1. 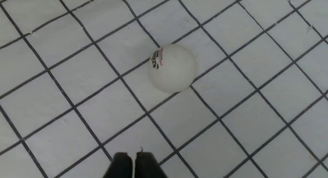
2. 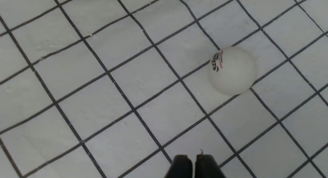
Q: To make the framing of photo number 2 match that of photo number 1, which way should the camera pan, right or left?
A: Right.
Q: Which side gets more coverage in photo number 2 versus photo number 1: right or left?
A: Left.
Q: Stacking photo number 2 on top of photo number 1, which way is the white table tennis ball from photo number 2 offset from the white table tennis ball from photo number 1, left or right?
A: Right.
